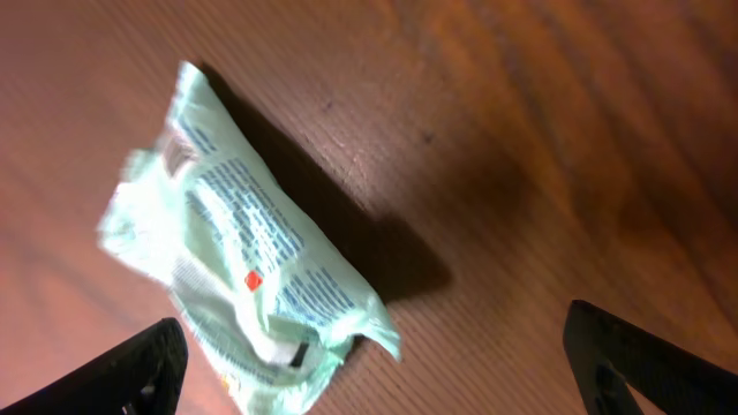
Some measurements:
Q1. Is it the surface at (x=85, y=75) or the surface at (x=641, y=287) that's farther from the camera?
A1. the surface at (x=85, y=75)

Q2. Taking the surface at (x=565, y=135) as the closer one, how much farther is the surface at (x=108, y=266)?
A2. 6.5 cm

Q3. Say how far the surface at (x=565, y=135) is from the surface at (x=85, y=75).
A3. 19.6 cm

